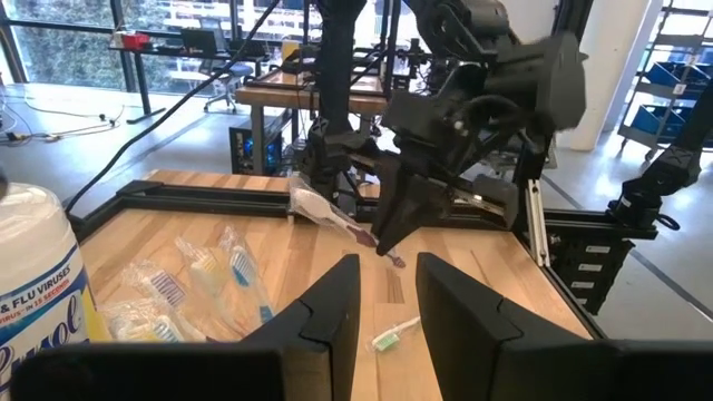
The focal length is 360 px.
Q: how far are the fingertips from the toothbrush @ <387, 340>?
around 34.3 centimetres
